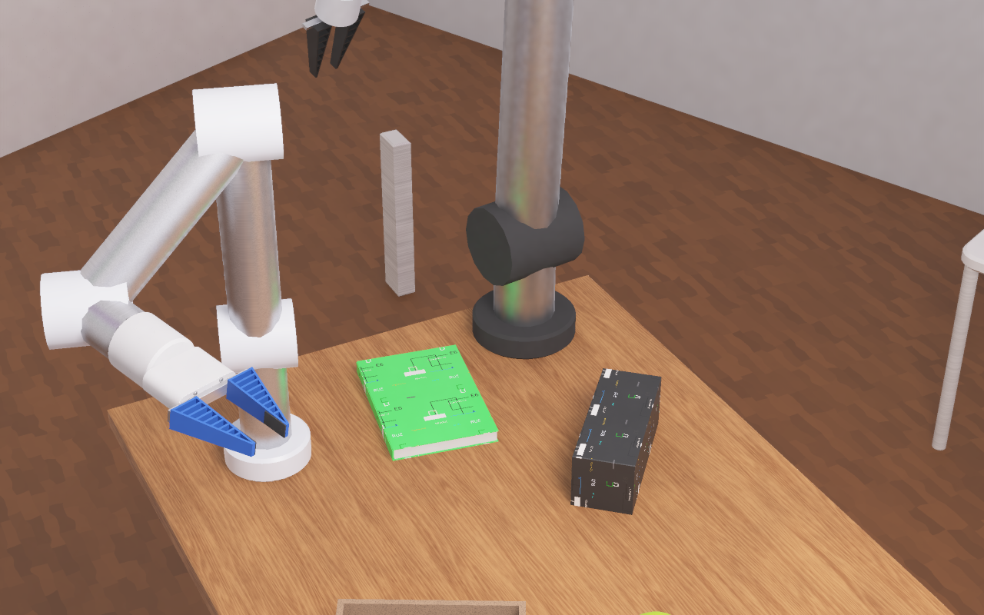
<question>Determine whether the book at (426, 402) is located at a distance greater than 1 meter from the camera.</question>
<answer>yep</answer>
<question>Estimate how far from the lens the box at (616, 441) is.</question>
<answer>The box at (616, 441) appears at a camera distance of 1.93 meters.</answer>
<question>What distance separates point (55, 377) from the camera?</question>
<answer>The distance between the camera and point (55, 377) comes out to 3.56 meters.</answer>
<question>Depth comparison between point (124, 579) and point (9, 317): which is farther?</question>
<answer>Given point (124, 579) and point (9, 317), the farther one from the lens is point (9, 317).</answer>
